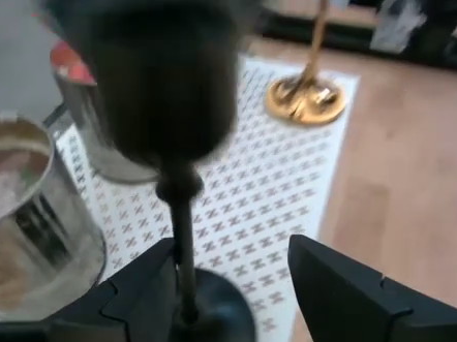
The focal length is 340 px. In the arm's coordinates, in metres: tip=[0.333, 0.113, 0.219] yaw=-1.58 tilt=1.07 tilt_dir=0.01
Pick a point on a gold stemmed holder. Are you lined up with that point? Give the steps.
Gold stemmed holder: pixel (305, 99)
Where the gripper would land if lowered vertically: (225, 323)
Error right in the picture ≈ 0.072 m
Error up in the picture ≈ 0.175 m
Picture right, in the arm's axes = (cos(yaw), sin(yaw)) = (cos(-1.58), sin(-1.58)) = (-0.009, -1.000)
Picture up, in the arm's axes = (-sin(yaw), cos(yaw)) = (1.000, -0.009)
Move = error right * picture right + error up * picture up = 0.072 * (-0.009, -1.000) + 0.175 * (1.000, -0.009) = (0.174, -0.074) m
Goal = tip + move = (0.333, 0.113) + (0.174, -0.074) = (0.507, 0.039) m
Distance to move = sqrt(0.174^2 + (-0.074)^2) = 0.189 m
Lined up (within 0.02 m)? 0.189 >= 0.02, so no
